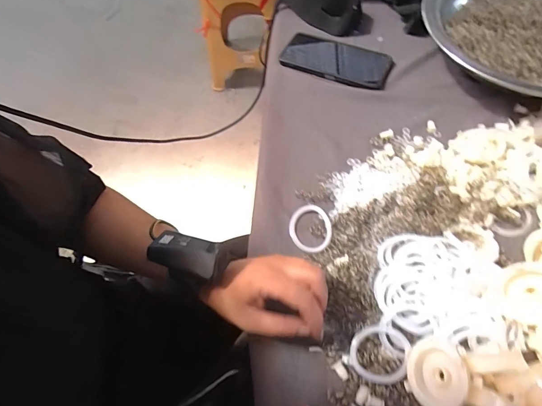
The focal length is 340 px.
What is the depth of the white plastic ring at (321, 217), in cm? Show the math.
Endpoints: (311, 204), (311, 254)
Real size: about 5.9 cm
Size in the image = 254 - 204 = 50 px
Depth = focal length * real size / size in the image = 340 * 5.9 / 50 = 40.1 cm
